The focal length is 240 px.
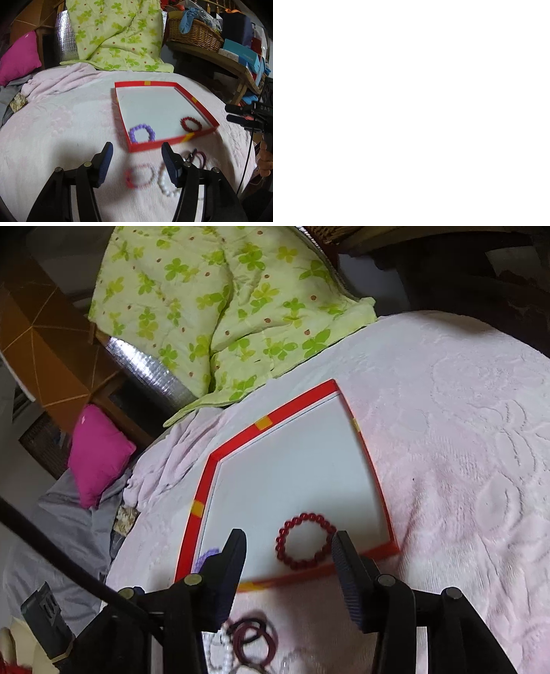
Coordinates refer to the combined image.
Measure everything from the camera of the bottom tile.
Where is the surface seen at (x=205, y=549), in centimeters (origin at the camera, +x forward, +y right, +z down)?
(30.1, -10.1, 13.9)

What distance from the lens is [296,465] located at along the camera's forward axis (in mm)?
299

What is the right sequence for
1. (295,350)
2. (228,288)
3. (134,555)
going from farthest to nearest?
1. (228,288)
2. (295,350)
3. (134,555)

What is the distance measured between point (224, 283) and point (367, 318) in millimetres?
534

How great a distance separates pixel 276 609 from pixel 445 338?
46.0cm

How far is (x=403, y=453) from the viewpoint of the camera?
0.715 feet

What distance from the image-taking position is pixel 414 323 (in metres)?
0.382

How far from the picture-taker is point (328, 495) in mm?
235

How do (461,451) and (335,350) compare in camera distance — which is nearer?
(461,451)

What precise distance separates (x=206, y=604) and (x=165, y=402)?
1190 millimetres

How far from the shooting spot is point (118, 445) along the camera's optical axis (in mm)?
790

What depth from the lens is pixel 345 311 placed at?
0.548 m

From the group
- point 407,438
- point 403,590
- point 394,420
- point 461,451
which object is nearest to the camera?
point 403,590

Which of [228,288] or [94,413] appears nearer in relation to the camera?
[228,288]

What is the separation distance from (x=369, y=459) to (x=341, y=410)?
115 mm

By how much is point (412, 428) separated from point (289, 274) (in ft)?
2.433

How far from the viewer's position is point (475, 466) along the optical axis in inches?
5.97

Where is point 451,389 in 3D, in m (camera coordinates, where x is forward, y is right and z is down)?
(0.221, 0.214, -0.081)

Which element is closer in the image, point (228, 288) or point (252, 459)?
point (252, 459)

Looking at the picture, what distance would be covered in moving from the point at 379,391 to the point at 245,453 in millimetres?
240

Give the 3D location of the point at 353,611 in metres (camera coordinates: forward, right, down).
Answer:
(0.066, 0.028, 0.058)

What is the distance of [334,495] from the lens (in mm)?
231

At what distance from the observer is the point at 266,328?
28.14 inches
